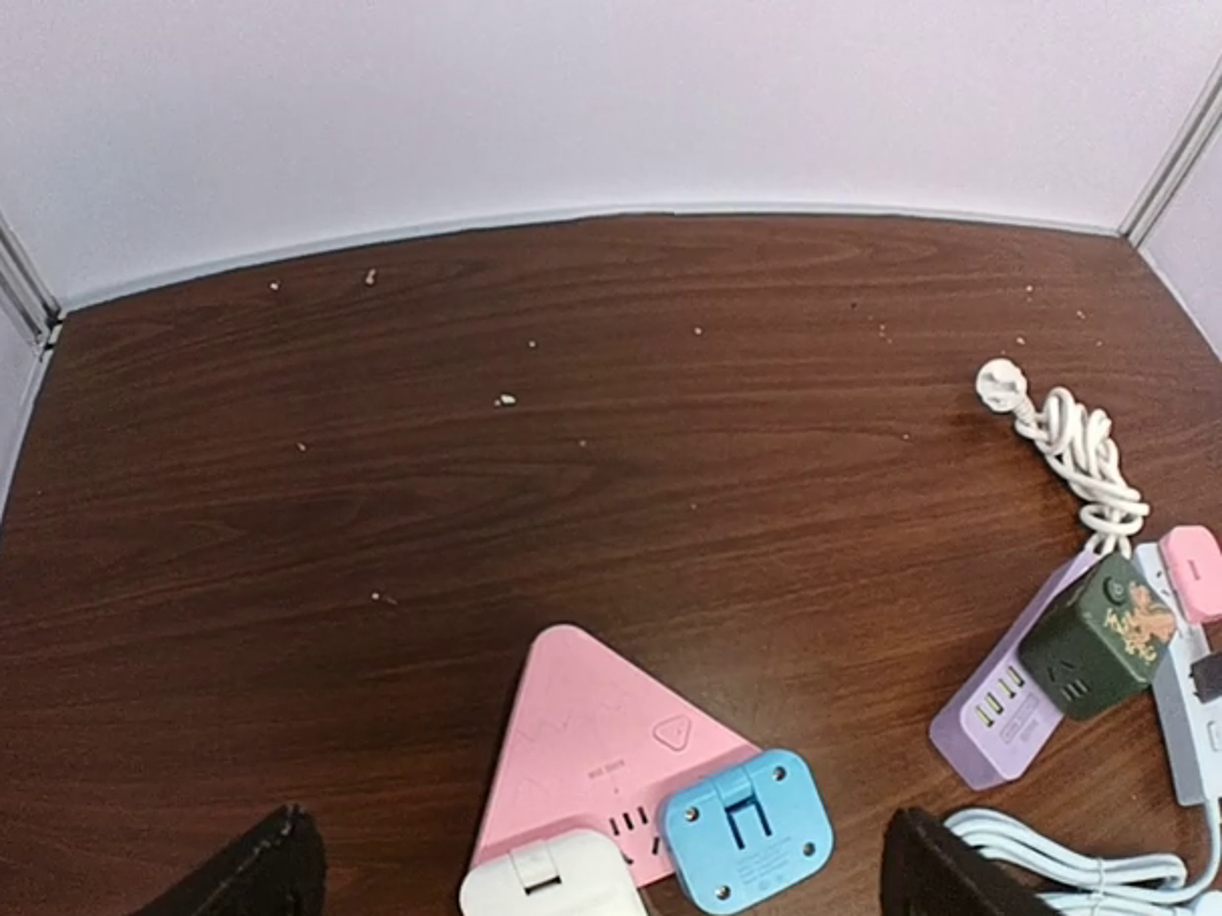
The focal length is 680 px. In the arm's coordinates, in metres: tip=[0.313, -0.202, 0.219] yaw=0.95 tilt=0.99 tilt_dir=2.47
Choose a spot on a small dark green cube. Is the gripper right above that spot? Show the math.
Small dark green cube: pixel (1094, 649)
Going straight down, the gripper lands at: (573, 870)
Offset right in the picture ≈ 0.236 m
Offset up in the picture ≈ 0.070 m
Picture right, in the arm's axes = (cos(yaw), sin(yaw)) = (cos(0.95), sin(0.95)) = (0.582, 0.813)
Picture up, in the arm's axes = (-sin(yaw), cos(yaw)) = (-0.813, 0.582)
Move = offset right × picture right + offset up × picture up = 0.236 × (0.582, 0.813) + 0.070 × (-0.813, 0.582) = (0.080, 0.233) m
Target = tip + move = (0.313, -0.202) + (0.080, 0.233) = (0.393, 0.031) m
Distance to move = √(0.080² + 0.233²) = 0.246 m
Lined up (within 0.02 m)? 0.246 ≥ 0.02, so no
